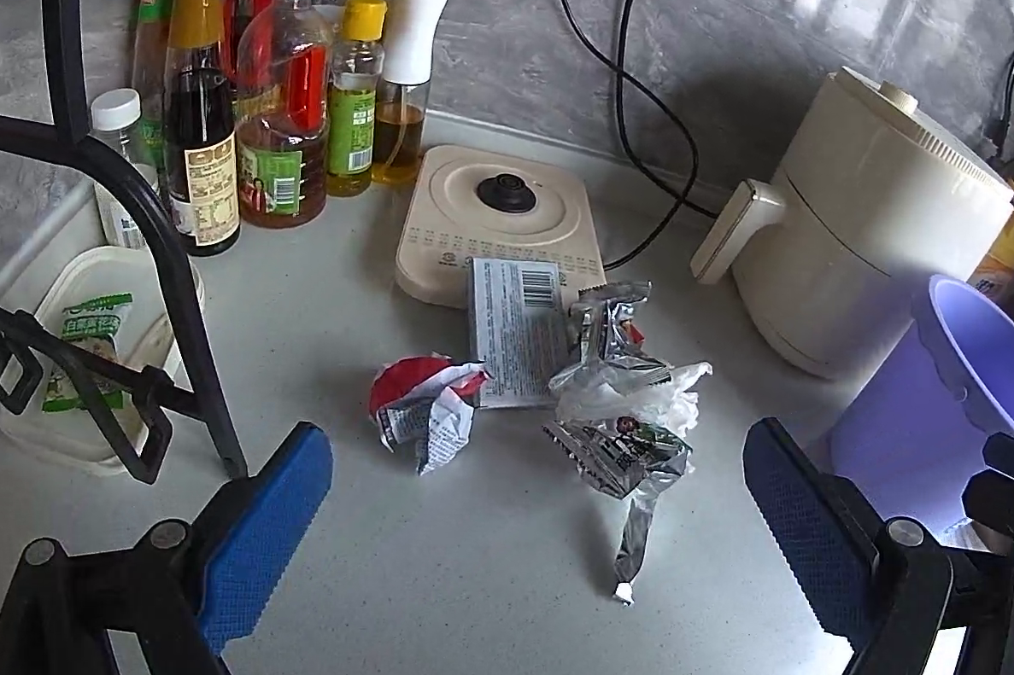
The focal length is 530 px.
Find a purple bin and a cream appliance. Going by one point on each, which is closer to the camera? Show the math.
Purple bin: at (964, 378), depth ≈ 24.1 cm
Cream appliance: at (475, 204), depth ≈ 47.3 cm
Comparison: 24.1 < 47.3
Answer: purple bin
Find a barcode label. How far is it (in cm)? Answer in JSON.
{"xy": [536, 285], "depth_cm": 37.1}
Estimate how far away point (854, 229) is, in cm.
37.2
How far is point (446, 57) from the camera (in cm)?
50.5
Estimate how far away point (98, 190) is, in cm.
29.5
